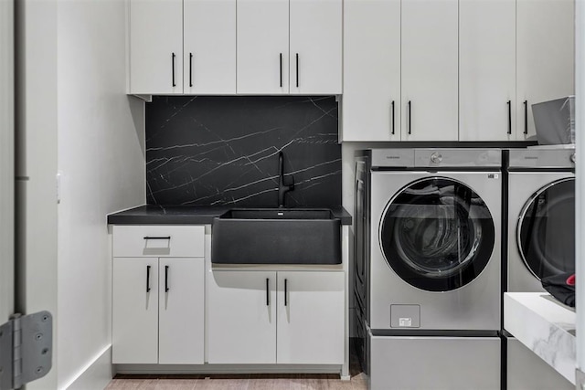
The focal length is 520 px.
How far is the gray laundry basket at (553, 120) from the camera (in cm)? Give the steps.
Edge pixels: (553, 99), (553, 144)
Actual size ~ 23.5 cm
Size in pixels = 144 - 99 = 45 px
Distance = focal length * actual size / size in pixels = 520 * 23.5 / 45 = 271.6 cm
